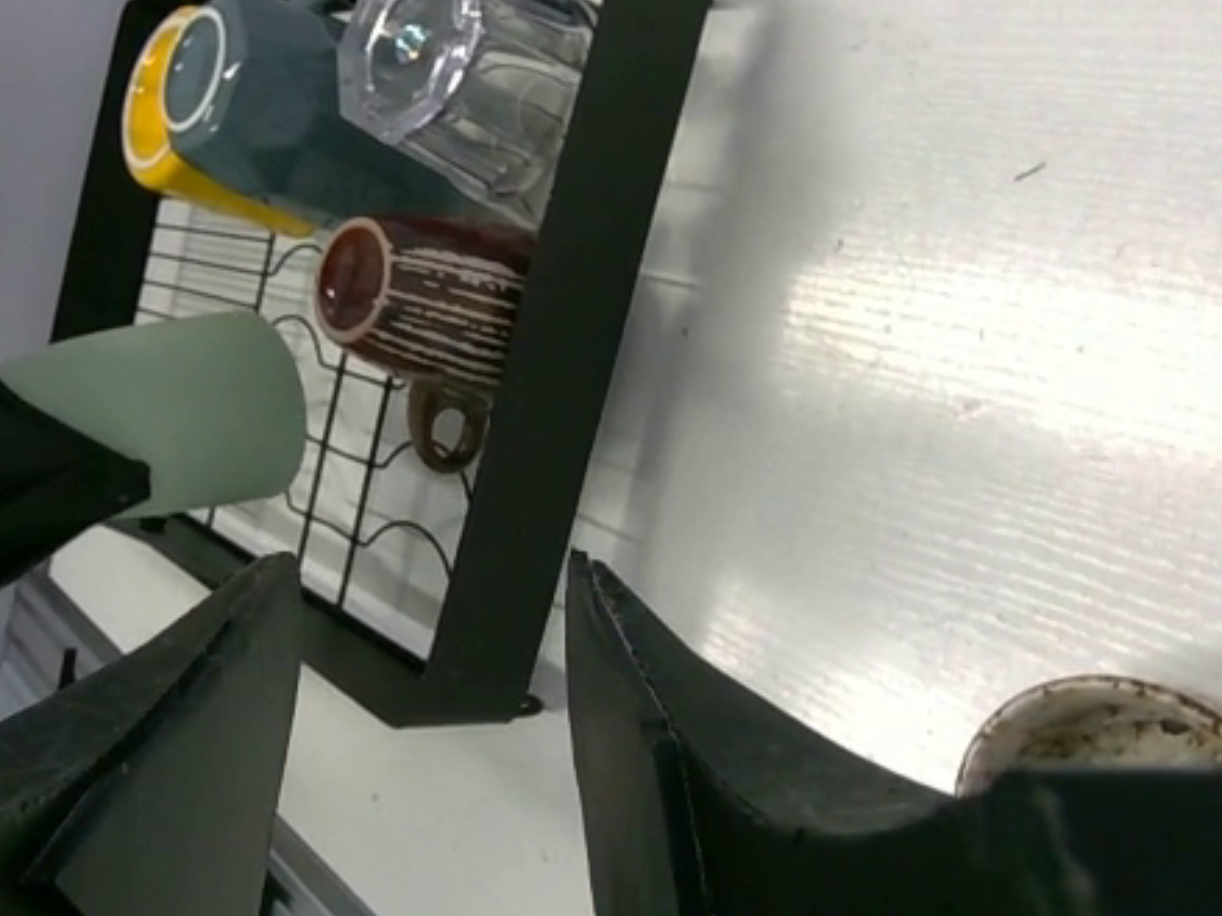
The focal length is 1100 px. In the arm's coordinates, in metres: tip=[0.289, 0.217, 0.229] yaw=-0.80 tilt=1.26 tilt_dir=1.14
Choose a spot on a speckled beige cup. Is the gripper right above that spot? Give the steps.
Speckled beige cup: at (1092, 716)
Spot straight below the gripper: (1064, 632)
Gap right in the picture ≈ 0.010 m
Gap up in the picture ≈ -0.022 m
Picture right, in the arm's axes = (cos(yaw), sin(yaw)) = (cos(-0.80), sin(-0.80)) = (0.697, -0.717)
Picture up, in the arm's axes = (-sin(yaw), cos(yaw)) = (0.717, 0.697)
Move = gap right × picture right + gap up × picture up = 0.010 × (0.697, -0.717) + (-0.022) × (0.717, 0.697) = (-0.009, -0.023) m
Target = tip + move = (0.289, 0.217) + (-0.009, -0.023) = (0.280, 0.194) m
Length of the move = √((-0.009)² + (-0.023)²) = 0.025 m
Lined up (within 0.02 m)? 0.025 ≥ 0.02, so no
